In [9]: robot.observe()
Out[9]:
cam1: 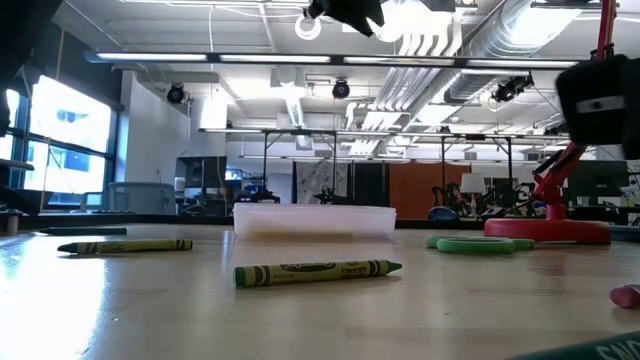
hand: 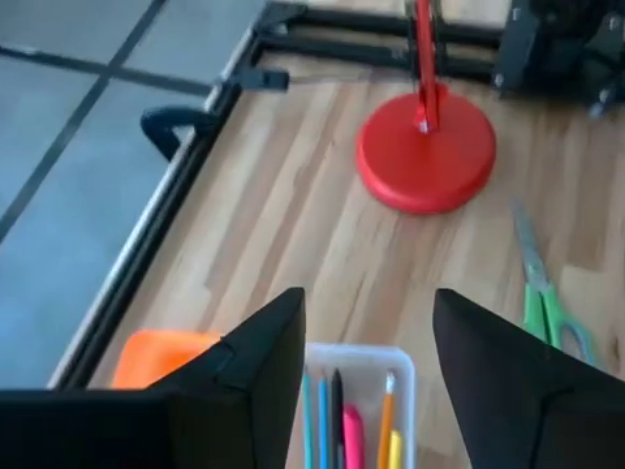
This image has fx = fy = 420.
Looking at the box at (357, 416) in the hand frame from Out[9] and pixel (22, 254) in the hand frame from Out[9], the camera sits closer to the box at (357, 416) in the hand frame from Out[9].
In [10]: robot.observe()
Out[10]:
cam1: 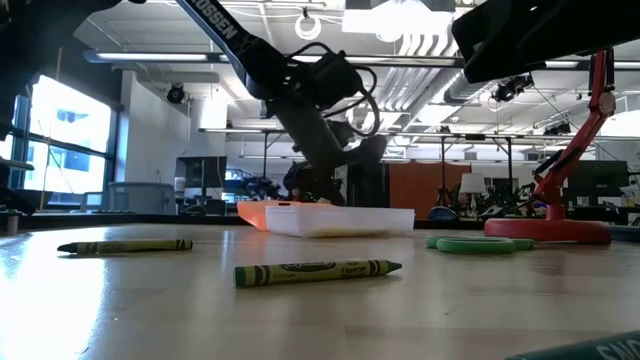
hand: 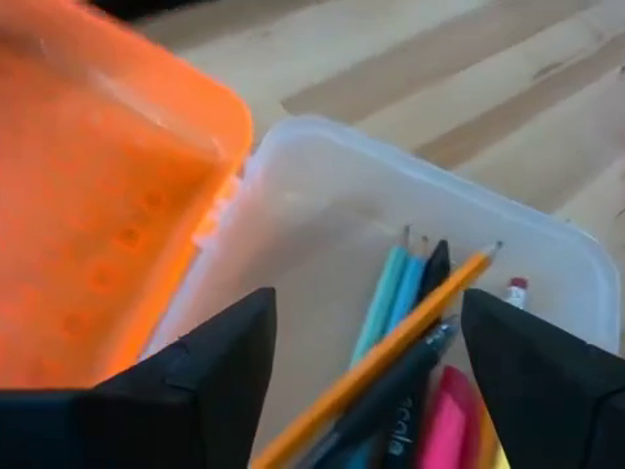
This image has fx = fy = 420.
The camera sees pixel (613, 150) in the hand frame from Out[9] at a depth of 42 cm.
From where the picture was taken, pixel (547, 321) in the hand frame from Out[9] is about 36 cm away.
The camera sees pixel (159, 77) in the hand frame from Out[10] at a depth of 18 cm.
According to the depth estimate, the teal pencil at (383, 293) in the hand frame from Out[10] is 16 cm from the camera.
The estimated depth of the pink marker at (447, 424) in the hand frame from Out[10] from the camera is 14 cm.
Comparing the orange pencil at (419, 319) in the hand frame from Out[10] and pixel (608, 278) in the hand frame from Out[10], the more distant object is pixel (608, 278) in the hand frame from Out[10].
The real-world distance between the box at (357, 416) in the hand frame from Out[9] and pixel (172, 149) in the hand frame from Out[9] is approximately 38 cm.
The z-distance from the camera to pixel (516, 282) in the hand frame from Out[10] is 18 cm.
